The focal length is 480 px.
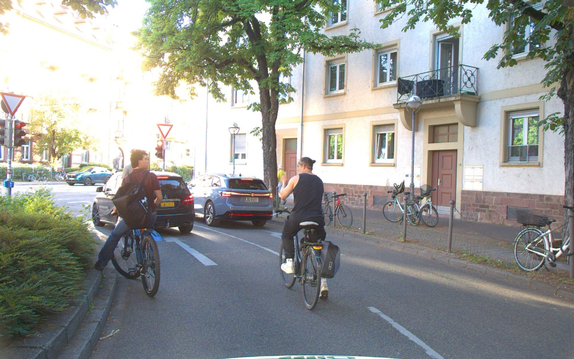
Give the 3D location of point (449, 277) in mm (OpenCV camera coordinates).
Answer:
(2526, 1542, 7739)

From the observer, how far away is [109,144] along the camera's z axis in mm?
61793

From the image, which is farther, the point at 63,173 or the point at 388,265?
the point at 63,173

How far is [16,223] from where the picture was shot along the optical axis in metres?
5.28

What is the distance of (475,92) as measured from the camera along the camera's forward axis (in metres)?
16.1

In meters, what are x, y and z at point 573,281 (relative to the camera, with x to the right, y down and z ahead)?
(4.20, 1.49, 7.20)

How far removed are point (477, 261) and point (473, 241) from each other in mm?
2440

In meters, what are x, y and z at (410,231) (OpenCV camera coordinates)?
(3.22, 1.42, 13.09)

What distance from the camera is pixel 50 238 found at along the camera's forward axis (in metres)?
5.41

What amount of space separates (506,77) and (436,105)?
8.52ft

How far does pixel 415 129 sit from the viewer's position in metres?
18.2

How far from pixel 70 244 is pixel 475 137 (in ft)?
45.0

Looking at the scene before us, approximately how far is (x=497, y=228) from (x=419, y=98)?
5420 mm

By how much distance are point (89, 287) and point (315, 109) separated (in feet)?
61.2

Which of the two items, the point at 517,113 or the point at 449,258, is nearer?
the point at 449,258

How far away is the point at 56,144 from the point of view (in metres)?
47.3

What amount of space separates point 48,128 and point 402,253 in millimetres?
45631

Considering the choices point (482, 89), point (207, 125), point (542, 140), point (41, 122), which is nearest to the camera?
point (542, 140)

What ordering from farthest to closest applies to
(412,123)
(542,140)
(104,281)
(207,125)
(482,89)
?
(207,125), (412,123), (482,89), (542,140), (104,281)

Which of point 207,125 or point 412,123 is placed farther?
point 207,125

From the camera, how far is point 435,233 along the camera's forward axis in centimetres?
1268

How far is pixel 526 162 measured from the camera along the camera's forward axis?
1429cm

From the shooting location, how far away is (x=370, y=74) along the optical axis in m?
20.5
